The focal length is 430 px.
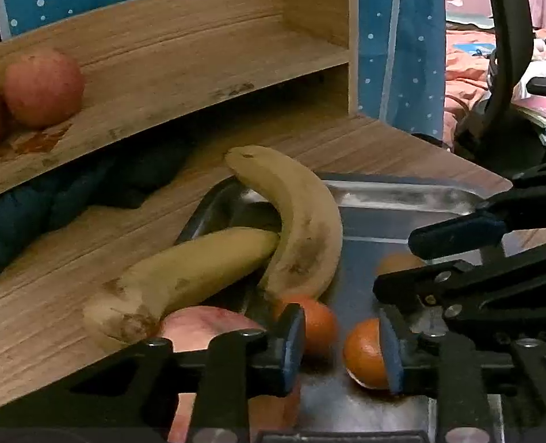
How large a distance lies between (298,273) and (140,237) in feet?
0.42

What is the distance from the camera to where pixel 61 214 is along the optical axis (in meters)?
0.30

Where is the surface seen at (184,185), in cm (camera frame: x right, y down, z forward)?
(-6.9, -2.8, 33.4)

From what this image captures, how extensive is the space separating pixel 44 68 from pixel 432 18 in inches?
16.82

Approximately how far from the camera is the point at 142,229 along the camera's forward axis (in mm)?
294

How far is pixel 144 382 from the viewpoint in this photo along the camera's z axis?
0.08 m

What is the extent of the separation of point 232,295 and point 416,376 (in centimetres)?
15.2

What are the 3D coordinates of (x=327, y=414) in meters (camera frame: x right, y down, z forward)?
(0.021, 0.085, 0.175)

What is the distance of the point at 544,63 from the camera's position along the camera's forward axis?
42.17 inches

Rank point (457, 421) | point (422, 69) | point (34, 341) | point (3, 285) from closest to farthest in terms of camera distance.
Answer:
point (457, 421) → point (34, 341) → point (3, 285) → point (422, 69)

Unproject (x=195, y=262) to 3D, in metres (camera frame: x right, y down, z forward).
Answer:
(-0.038, 0.020, 0.206)

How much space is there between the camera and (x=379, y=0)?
43.9 centimetres

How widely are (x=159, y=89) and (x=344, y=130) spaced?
16.7 cm

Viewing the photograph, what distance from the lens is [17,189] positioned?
259 mm

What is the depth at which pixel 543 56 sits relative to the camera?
1105mm

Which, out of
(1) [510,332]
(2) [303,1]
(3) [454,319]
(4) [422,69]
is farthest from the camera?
(4) [422,69]

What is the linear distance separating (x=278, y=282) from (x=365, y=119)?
24.0cm

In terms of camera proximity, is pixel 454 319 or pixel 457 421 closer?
pixel 457 421

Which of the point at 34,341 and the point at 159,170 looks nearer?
the point at 34,341

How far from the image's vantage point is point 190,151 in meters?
0.35

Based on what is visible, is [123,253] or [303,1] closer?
[123,253]

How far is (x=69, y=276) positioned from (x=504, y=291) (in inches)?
9.87

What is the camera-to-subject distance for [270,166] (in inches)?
10.70
